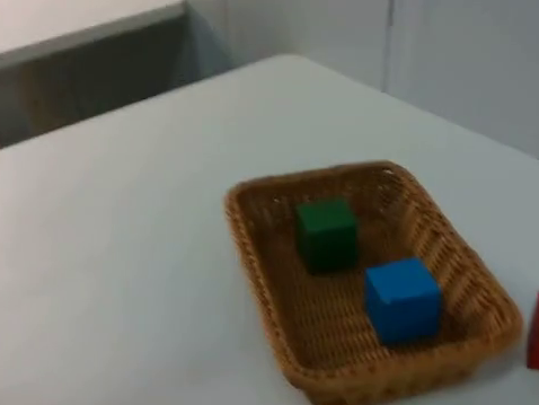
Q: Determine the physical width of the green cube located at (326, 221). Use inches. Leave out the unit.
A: 2.3
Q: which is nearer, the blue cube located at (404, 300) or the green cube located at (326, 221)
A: blue cube
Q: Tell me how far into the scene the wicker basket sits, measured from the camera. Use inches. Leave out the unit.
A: 22.9
